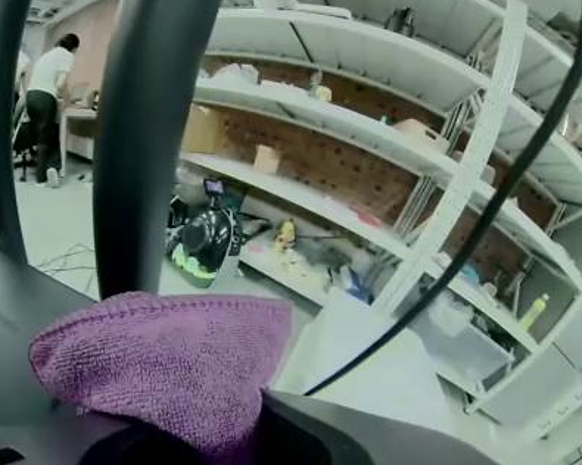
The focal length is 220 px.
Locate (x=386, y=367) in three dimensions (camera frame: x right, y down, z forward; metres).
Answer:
(0.323, 0.405, 0.623)

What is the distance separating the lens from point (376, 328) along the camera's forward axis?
2.726 ft

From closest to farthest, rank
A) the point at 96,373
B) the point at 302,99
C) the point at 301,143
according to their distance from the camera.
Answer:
the point at 96,373 → the point at 302,99 → the point at 301,143

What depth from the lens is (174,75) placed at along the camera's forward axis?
87mm

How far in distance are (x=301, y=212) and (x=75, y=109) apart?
98.71 inches

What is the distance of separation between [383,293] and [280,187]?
709 millimetres

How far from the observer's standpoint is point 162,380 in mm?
56

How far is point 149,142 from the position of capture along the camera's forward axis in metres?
0.094

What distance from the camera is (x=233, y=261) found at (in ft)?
3.703

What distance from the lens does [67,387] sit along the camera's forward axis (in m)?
0.041

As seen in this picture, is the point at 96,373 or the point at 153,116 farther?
the point at 153,116

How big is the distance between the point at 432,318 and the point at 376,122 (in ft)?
3.140

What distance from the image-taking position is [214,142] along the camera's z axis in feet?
4.282

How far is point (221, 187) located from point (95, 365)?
116.6 cm

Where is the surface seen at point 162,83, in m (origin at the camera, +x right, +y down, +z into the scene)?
(-0.053, -0.072, 0.085)

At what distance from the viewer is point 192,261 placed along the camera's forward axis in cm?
100.7

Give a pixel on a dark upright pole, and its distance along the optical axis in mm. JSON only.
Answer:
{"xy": [159, 90], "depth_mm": 86}

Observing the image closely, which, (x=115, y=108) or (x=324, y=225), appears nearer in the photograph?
(x=115, y=108)

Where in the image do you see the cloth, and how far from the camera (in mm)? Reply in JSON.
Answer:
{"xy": [165, 365], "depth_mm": 59}
